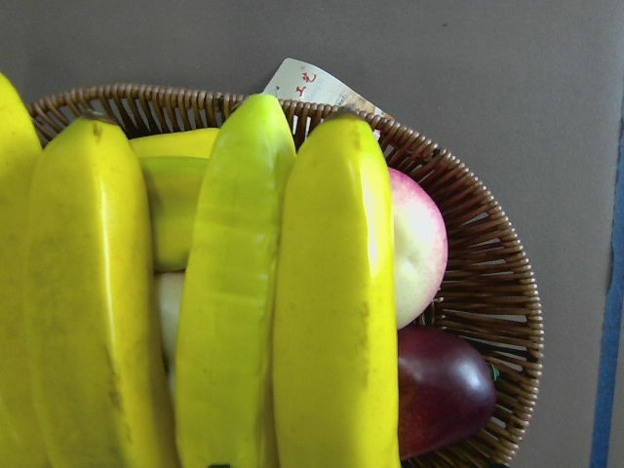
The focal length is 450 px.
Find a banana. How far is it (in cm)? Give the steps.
Pixel: (334, 326)
Edges: (276, 292), (393, 290)
Span in pixels = sqrt((393 - 276)**2 + (292 - 290)**2) = 117 px
Actual span ~ 3.8 cm
Depth = focal length * actual span / span in pixels = 450 * 3.8 / 117 = 14.6 cm
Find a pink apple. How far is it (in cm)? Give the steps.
Pixel: (421, 248)
Edges: (417, 182), (423, 310)
Span in pixels = sqrt((423 - 417)**2 + (310 - 182)**2) = 128 px
Actual span ~ 5.5 cm
Depth = focal length * actual span / span in pixels = 450 * 5.5 / 128 = 19.3 cm
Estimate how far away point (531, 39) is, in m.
0.26
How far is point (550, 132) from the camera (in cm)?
25.8
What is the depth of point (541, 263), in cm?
25.9
